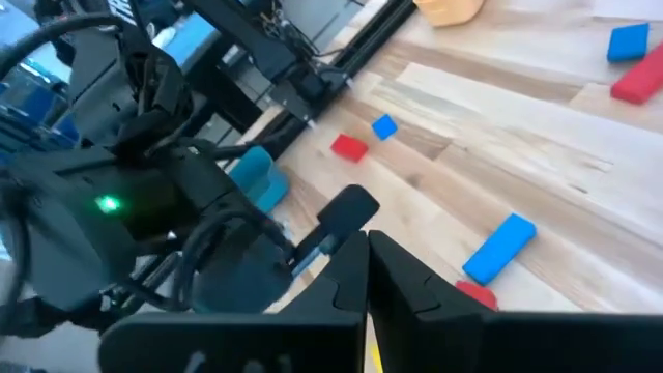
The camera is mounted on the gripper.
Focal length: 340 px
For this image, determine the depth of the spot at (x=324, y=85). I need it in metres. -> Approx. 0.633 m
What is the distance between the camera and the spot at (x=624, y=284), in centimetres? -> Approx. 26.7 cm
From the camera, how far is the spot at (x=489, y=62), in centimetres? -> Approx. 47.2 cm
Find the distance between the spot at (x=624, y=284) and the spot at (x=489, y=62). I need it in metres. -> Approx. 0.328 m
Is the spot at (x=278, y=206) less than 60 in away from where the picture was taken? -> Yes
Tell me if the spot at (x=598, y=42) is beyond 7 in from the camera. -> Yes
